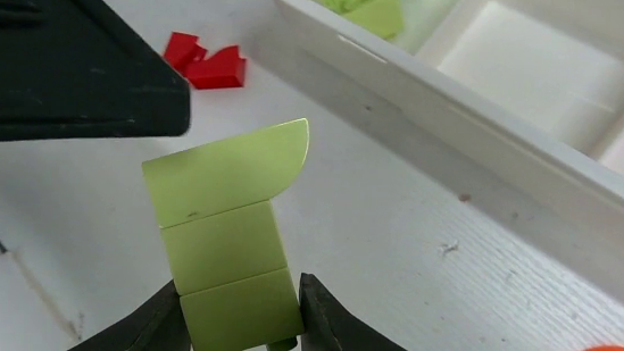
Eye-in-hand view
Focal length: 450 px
- the small red lego at pixel column 223, row 69 width estimate: 0.7 in.
- the small red lego at pixel column 223, row 69 length estimate: 1.4 in.
- Euclidean distance the white tray at pixel column 506, row 61 to the small red lego at pixel column 223, row 69: 5.9 in.
